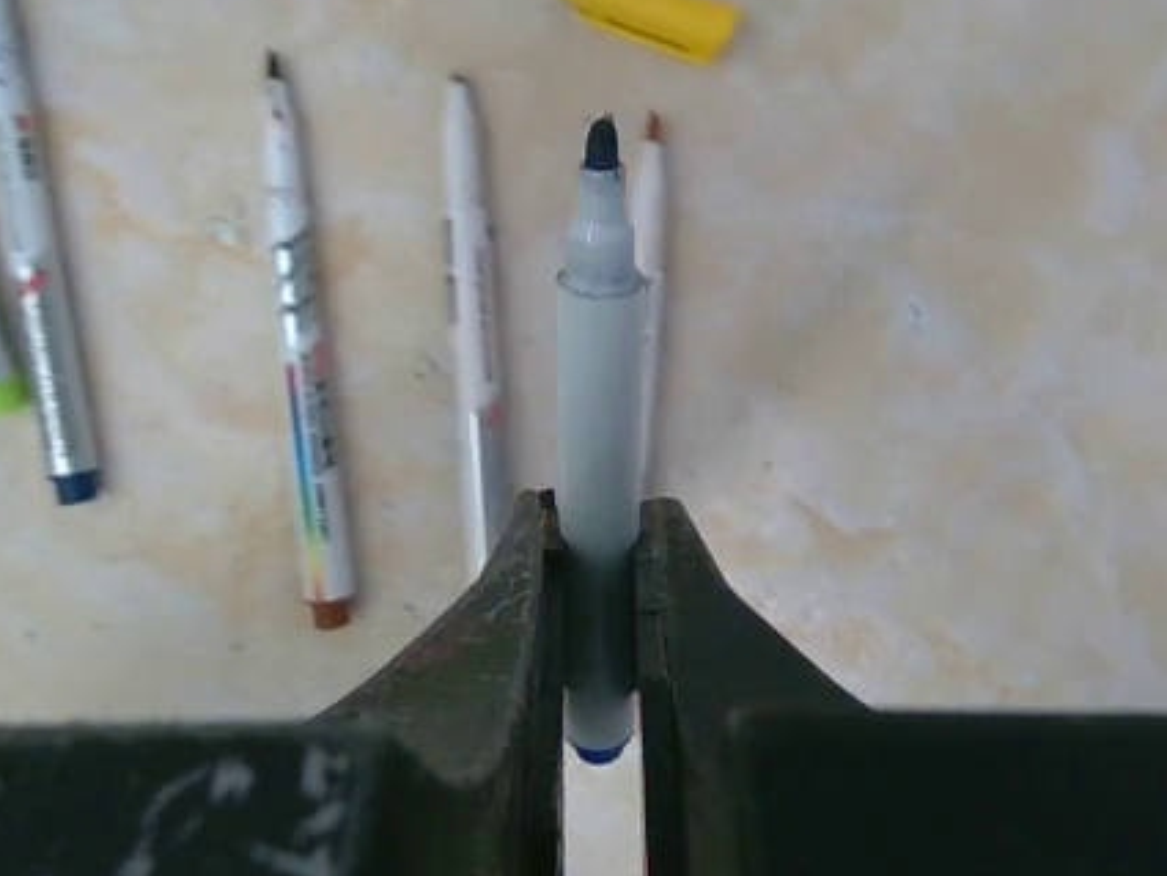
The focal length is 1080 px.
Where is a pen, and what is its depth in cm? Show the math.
Pixel: (330, 586)
Edges: (276, 55), (334, 626)
Span in the image = √((334 − 276)² + (626 − 55)²) = 574 px
Physical span ≈ 13.5 cm
Distance from the camera = focal length × physical span ÷ span in the image = 1080 × 13.5 ÷ 574 = 25.4 cm
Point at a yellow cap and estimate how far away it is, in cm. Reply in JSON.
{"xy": [685, 23], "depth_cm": 24.2}
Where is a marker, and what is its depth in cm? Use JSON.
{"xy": [26, 207], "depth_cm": 24.5}
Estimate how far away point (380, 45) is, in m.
0.25
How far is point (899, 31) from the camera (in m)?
0.25
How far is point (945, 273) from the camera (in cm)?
25.8
